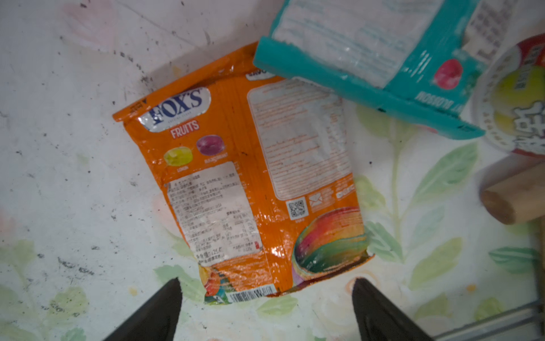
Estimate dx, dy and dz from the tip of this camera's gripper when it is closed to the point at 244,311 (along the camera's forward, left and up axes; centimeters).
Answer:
(8.2, 2.2, -6.5)

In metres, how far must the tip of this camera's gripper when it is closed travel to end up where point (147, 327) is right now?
0.051

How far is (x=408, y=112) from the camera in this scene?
101mm

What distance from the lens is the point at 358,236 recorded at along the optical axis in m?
0.133

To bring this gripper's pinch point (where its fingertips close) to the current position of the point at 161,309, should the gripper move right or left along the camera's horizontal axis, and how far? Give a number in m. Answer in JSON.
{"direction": "left", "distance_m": 0.042}

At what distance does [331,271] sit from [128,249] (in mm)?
165

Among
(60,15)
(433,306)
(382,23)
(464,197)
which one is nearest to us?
(382,23)

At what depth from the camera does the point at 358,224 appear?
13.2 cm

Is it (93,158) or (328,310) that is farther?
(328,310)

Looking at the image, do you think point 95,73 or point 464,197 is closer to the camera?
point 95,73

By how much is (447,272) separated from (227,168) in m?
0.203

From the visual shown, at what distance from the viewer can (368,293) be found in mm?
81

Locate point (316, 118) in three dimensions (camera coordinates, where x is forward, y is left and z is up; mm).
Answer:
(113, -29, 33)

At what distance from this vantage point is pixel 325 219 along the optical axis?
122 millimetres

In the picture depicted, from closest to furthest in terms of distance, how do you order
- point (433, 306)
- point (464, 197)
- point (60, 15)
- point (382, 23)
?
point (382, 23) → point (60, 15) → point (464, 197) → point (433, 306)

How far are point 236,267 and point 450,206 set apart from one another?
169 millimetres

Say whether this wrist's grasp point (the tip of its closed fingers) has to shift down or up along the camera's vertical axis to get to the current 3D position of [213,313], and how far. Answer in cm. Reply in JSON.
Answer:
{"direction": "down", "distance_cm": 6.7}

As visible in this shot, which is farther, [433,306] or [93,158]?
[433,306]

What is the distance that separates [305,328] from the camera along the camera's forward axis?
0.595 ft

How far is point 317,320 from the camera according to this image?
0.179 metres

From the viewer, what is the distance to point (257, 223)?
121 millimetres

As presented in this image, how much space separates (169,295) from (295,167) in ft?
0.278

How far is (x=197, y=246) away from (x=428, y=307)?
0.698ft

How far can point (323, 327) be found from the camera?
0.181 m

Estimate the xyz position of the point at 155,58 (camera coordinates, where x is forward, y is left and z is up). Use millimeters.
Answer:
(124, 73, 72)

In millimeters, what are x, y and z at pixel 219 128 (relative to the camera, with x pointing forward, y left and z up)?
(109, 28, 26)

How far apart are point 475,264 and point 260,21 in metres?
0.245
